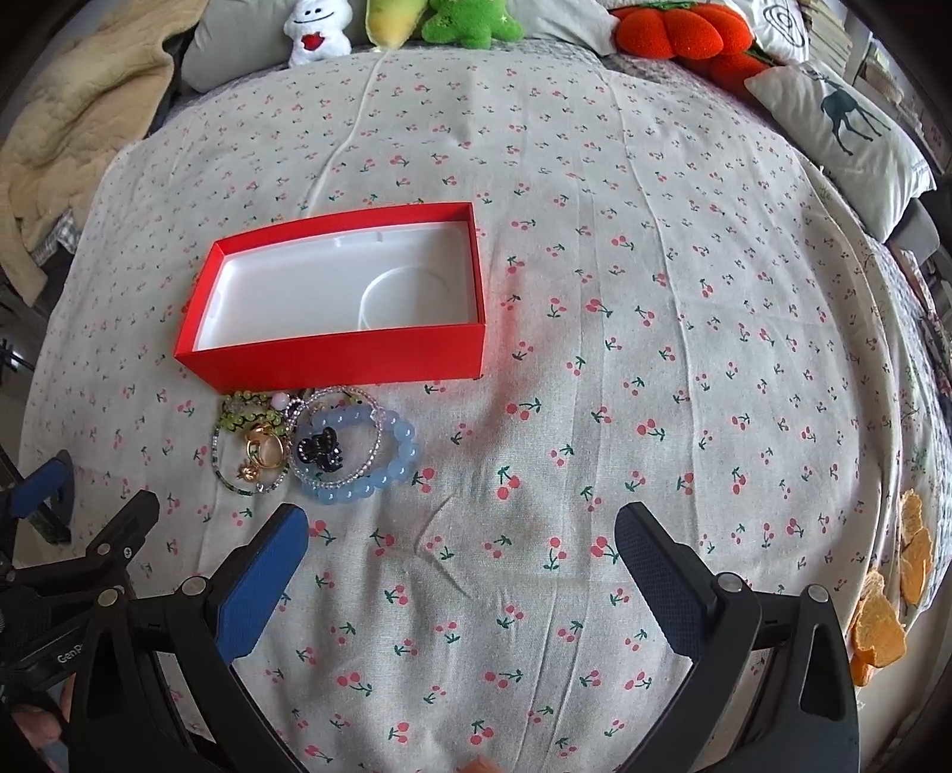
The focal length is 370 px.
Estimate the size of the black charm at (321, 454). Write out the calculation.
Physical span ~ 2.4 cm
Opposite edges: (311, 434), (330, 472)
Span in the image = sqrt((330 - 311)**2 + (472 - 434)**2) = 42 px
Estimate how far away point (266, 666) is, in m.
0.148
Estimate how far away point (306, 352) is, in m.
0.176
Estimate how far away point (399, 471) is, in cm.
20.0
